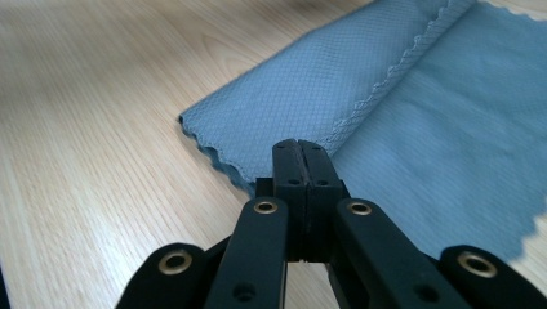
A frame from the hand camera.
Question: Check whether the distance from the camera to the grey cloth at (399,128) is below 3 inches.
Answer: no

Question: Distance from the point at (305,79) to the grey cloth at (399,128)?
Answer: Looks like 2.2 inches.

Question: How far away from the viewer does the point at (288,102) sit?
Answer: I'd estimate 4.9 inches.

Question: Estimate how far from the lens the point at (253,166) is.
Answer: 4.2 inches from the camera.

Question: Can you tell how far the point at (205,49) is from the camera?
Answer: Depth: 7.2 inches.

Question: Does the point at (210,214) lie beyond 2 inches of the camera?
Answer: yes

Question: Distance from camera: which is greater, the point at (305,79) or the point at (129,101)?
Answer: The point at (129,101).

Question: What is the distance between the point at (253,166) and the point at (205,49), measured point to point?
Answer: My estimate is 4.4 inches.

